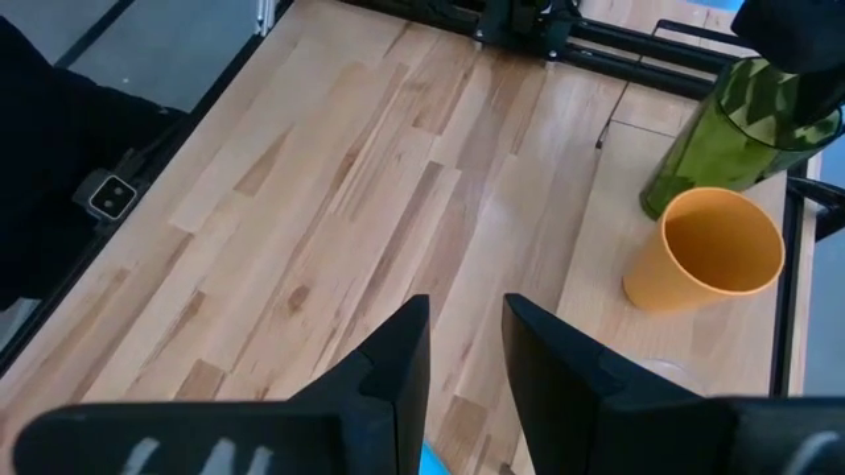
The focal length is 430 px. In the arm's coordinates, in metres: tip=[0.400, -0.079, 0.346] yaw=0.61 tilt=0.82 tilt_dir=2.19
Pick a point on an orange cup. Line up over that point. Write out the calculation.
Orange cup: at (708, 251)
Going straight down, the gripper lands at: (444, 413)
Gap right in the picture ≈ 0.232 m
Gap up in the picture ≈ 0.127 m
Picture right, in the arm's axes = (cos(yaw), sin(yaw)) = (cos(0.61), sin(0.61)) = (0.820, 0.573)
Picture up, in the arm's axes = (-sin(yaw), cos(yaw)) = (-0.573, 0.820)
Move = gap right × picture right + gap up × picture up = 0.232 × (0.820, 0.573) + 0.127 × (-0.573, 0.820) = (0.117, 0.237) m
New position = tip + move = (0.400, -0.079) + (0.117, 0.237) = (0.517, 0.158) m
Distance to move = √(0.117² + 0.237²) = 0.264 m
Lined up before moving (within 0.02 m)? 0.264 ≥ 0.02, so no
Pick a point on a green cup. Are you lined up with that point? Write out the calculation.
Green cup: at (740, 126)
Going straight down, the gripper lands at: (444, 413)
Gap right in the picture ≈ 0.239 m
Gap up in the picture ≈ 0.205 m
Picture right, in the arm's axes = (cos(yaw), sin(yaw)) = (cos(0.61), sin(0.61)) = (0.820, 0.573)
Picture up, in the arm's axes = (-sin(yaw), cos(yaw)) = (-0.573, 0.820)
Move = gap right × picture right + gap up × picture up = 0.239 × (0.820, 0.573) + 0.205 × (-0.573, 0.820) = (0.079, 0.305) m
New position = tip + move = (0.400, -0.079) + (0.079, 0.305) = (0.479, 0.226) m
Distance to move = √(0.079² + 0.305²) = 0.315 m
Lined up (within 0.02 m)? 0.315 ≥ 0.02, so no
